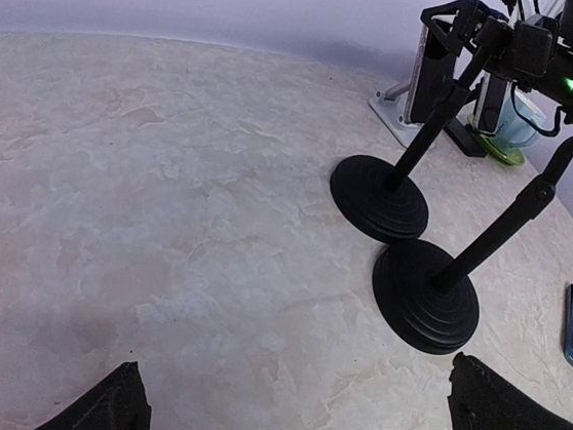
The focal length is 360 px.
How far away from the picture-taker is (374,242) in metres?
0.327

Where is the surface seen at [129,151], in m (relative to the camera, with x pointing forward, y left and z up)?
(0.294, 0.137, 0.055)

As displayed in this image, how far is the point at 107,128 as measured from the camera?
30.1cm

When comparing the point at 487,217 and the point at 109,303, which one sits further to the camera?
the point at 487,217

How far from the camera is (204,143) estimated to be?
1.095ft

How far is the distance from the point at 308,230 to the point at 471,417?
0.236 m

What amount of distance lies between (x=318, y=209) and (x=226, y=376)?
6.89 inches

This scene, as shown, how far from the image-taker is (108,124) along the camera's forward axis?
0.305 m

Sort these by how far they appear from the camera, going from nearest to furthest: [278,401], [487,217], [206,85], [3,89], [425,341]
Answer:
[278,401] < [425,341] < [3,89] < [206,85] < [487,217]

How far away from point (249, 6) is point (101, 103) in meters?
0.290

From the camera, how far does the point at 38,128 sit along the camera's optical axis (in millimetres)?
270

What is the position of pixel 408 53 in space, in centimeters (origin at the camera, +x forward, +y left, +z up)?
(64.0, -24.0, 31.7)

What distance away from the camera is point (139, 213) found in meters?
0.258

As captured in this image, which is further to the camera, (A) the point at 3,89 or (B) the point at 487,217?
(B) the point at 487,217

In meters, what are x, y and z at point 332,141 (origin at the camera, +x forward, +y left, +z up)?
(0.415, -0.053, 0.086)

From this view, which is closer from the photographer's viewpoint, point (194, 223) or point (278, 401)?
point (278, 401)

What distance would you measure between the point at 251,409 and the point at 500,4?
83.6 centimetres

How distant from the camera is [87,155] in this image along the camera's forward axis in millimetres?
274

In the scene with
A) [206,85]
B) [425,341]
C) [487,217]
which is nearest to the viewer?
[425,341]

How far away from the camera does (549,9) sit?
24.13 inches

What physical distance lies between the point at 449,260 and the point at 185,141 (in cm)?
27.5

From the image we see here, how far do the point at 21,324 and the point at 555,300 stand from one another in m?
0.558

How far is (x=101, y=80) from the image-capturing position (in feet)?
1.123
